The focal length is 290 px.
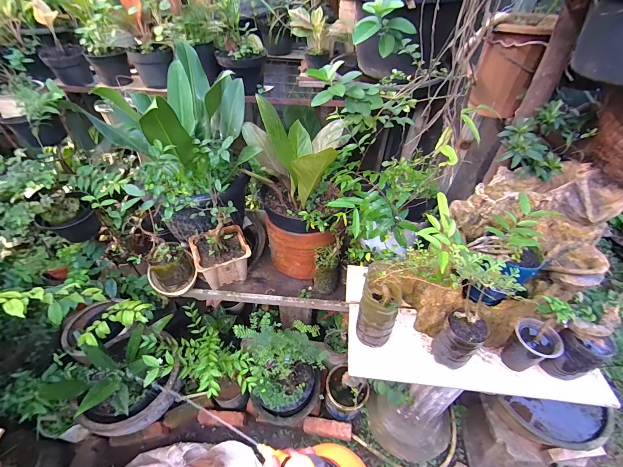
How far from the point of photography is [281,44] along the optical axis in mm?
1803

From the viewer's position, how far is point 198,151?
2.535 feet

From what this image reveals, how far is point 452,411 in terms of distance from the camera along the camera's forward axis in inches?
50.34

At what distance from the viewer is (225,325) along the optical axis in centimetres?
138.1

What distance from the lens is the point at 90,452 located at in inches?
45.90

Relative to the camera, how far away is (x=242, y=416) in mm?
1242

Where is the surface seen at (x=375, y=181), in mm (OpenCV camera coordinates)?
(159, -128, 723)

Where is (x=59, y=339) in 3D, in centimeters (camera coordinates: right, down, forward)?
(-113.0, 47.7, 130.3)

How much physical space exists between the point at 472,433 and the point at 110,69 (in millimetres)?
2195

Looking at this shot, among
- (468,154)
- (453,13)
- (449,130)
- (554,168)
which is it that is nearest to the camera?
(449,130)

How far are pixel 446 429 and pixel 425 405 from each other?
0.371 meters

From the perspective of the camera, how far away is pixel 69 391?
1052 millimetres

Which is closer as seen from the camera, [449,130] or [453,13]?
[449,130]

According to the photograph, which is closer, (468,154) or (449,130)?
(449,130)

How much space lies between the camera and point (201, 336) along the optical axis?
1.179 meters

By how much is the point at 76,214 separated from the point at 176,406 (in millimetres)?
879

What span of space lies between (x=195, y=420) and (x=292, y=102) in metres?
1.459

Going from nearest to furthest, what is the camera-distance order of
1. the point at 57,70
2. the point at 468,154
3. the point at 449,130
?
the point at 449,130
the point at 468,154
the point at 57,70

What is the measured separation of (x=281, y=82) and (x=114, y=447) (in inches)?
81.56

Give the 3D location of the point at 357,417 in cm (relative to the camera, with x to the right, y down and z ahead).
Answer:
(20.1, 81.3, 128.0)

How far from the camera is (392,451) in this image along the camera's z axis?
3.879 ft

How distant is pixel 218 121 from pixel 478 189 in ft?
2.933
